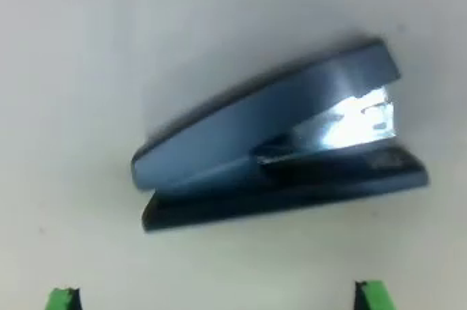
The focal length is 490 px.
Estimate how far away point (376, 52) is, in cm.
17.4
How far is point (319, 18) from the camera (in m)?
0.20
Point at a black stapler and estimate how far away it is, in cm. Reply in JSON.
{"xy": [298, 139], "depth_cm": 19.2}
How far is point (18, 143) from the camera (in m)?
0.23
